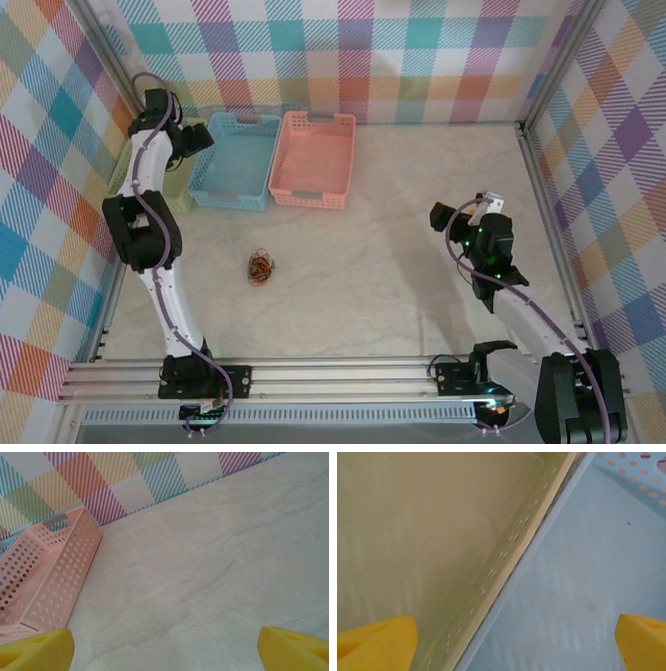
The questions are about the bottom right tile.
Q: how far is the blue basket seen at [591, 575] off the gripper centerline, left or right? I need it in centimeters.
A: right 8.1 cm
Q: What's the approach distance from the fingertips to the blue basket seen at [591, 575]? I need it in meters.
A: about 0.127 m
